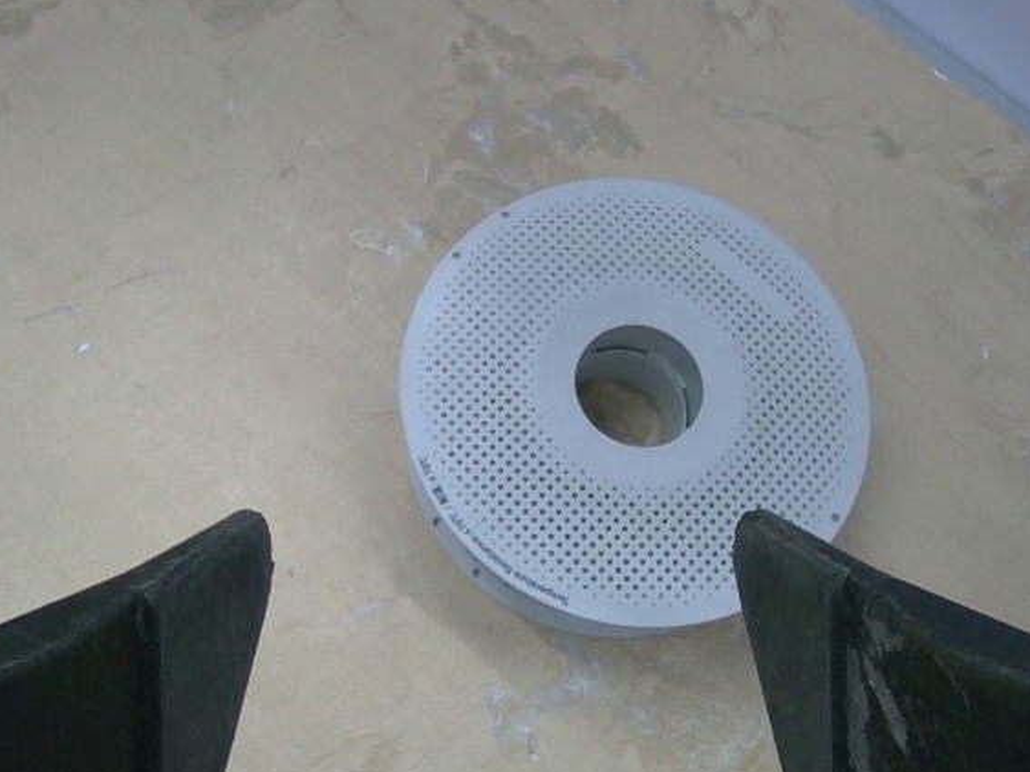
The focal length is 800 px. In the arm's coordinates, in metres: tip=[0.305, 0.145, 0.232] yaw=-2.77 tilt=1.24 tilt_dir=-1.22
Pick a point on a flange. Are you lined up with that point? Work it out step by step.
Flange: at (617, 295)
Where the gripper would land if lowered vertically: (476, 643)
Error right in the picture ≈ 0.057 m
Error up in the picture ≈ 0.141 m
Picture right, in the arm's axes = (cos(yaw), sin(yaw)) = (cos(-2.77), sin(-2.77)) = (-0.932, -0.363)
Picture up, in the arm's axes = (-sin(yaw), cos(yaw)) = (0.363, -0.932)
Move = error right * picture right + error up * picture up = 0.057 * (-0.932, -0.363) + 0.141 * (0.363, -0.932) = (-0.002, -0.152) m
New position = tip + move = (0.305, 0.145) + (-0.002, -0.152) = (0.303, -0.007) m
Length of the move = sqrt((-0.002)^2 + (-0.152)^2) = 0.152 m
Lined up (within 0.02 m)? 0.152 >= 0.02, so no
